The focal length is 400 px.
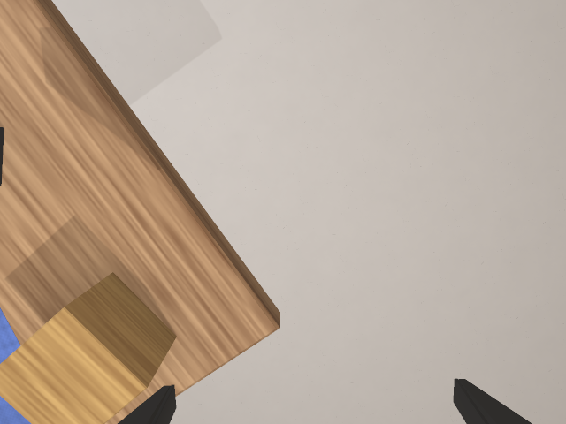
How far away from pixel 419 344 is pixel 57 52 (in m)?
1.059

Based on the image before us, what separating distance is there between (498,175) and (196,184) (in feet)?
2.477

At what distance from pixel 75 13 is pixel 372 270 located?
0.939 meters

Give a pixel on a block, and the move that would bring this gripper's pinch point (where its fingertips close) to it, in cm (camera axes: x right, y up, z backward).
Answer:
(86, 359), offset (-11.1, -0.9, -6.2)

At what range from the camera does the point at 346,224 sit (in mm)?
1008

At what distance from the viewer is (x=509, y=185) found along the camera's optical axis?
0.992 metres

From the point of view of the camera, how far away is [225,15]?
3.061ft

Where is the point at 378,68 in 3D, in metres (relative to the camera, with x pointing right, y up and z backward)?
(0.230, 0.344, -0.950)

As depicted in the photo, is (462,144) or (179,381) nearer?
(179,381)

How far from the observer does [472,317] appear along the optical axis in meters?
1.046

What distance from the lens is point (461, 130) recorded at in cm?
97.1

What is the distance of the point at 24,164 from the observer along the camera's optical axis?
0.248m

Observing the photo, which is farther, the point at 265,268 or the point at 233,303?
the point at 265,268

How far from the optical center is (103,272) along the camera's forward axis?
10.17 inches

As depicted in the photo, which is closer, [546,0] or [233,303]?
[233,303]

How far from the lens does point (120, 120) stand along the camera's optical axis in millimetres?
244

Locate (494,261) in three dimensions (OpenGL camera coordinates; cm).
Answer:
(55.2, -12.8, -102.2)

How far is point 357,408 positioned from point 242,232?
0.579 m
